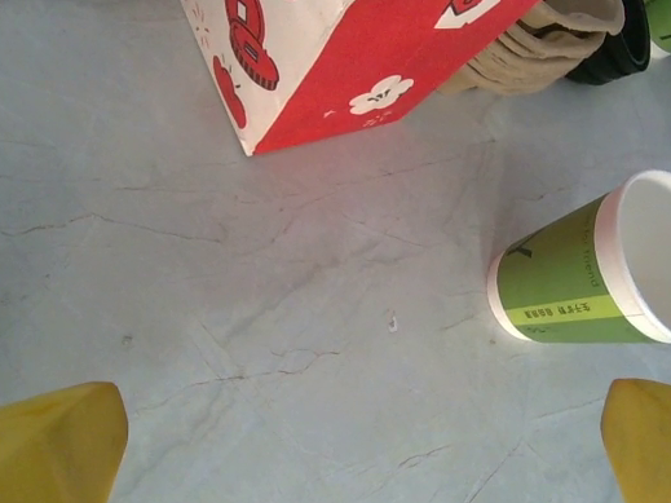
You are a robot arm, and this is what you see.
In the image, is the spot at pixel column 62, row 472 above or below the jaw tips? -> below
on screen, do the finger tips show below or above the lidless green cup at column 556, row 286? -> below
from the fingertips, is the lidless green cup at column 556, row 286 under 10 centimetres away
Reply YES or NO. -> NO
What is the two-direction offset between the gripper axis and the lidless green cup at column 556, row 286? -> 10.2 centimetres to the right; 7.5 centimetres down
